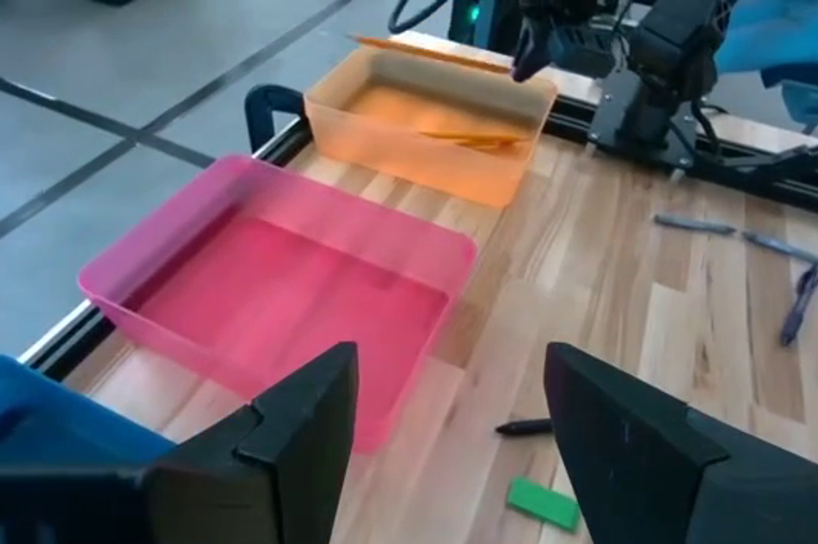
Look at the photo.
Query: After a quarter turn to the right, which edge would the green eraser be closer to, the bottom or top?
Result: bottom
Query: Would a gripper entering from the right border of the photo reach the blue bin seen at (3,417) sooner than one entering from the left border?
Result: no
